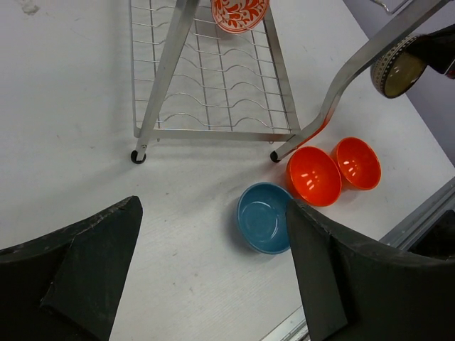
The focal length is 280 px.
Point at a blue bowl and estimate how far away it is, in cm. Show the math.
Location: (263, 204)
Endpoints: (261, 252), (265, 182)
Apparent span = sqrt((265 - 261)**2 + (252 - 182)**2) = 70 px
Real span ~ 11.4 cm
Depth = focal length * real span / apparent span = 280 * 11.4 / 70 = 45.6 cm
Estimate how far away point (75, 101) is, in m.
0.438
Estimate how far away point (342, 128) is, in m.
0.646
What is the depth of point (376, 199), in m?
0.611
